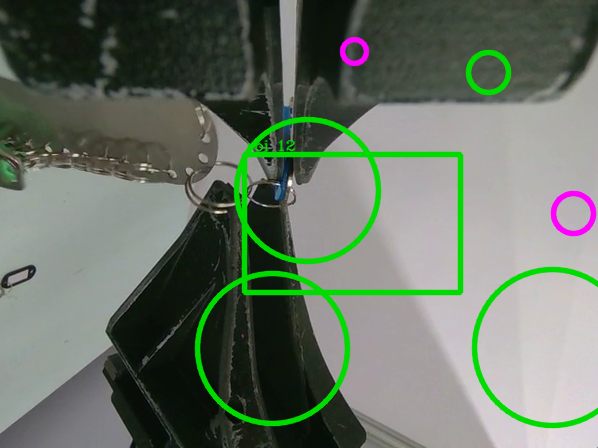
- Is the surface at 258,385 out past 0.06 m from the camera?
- yes
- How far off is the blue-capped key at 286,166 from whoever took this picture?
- 0.126 m
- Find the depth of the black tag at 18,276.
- 0.499 m
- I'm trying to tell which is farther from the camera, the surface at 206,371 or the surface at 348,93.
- the surface at 206,371
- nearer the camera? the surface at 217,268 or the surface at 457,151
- the surface at 217,268
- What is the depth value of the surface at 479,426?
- 0.816 m
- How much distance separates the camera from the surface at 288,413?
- 0.164 m
